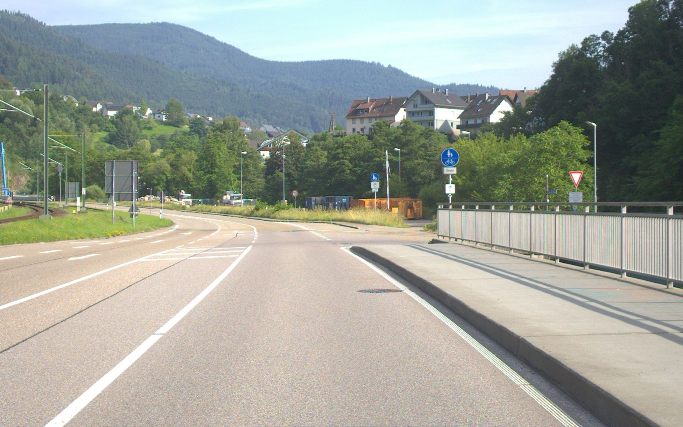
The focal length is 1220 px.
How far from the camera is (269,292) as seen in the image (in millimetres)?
20084

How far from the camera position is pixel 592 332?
1202 centimetres

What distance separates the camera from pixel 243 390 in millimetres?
9654

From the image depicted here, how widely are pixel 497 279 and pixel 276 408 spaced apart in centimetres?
1187

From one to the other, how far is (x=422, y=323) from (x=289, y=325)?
1.65 meters

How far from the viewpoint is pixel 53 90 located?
66368 millimetres

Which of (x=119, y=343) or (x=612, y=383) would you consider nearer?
(x=612, y=383)

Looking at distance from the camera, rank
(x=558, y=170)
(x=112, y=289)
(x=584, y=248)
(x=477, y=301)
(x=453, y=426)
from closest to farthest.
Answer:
(x=453, y=426)
(x=477, y=301)
(x=112, y=289)
(x=584, y=248)
(x=558, y=170)

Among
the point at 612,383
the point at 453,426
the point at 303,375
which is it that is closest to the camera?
the point at 453,426

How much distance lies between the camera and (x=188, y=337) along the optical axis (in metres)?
13.4

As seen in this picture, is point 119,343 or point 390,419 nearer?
point 390,419

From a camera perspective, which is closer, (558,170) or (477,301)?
(477,301)

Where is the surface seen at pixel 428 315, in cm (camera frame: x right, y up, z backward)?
(119, -140, -1612)

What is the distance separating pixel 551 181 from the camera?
72122mm

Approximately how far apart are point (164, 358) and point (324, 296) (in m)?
7.76

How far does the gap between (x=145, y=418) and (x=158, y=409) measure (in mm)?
433

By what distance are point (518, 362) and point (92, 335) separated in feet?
16.1

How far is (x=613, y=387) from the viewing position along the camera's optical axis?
863 centimetres

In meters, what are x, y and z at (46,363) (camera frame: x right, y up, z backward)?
(-2.69, -1.40, -11.17)

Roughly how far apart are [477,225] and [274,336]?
881 inches

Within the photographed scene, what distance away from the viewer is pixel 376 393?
9516mm

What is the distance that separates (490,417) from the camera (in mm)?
8456

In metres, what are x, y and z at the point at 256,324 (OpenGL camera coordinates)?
(-1.01, -1.40, -14.90)
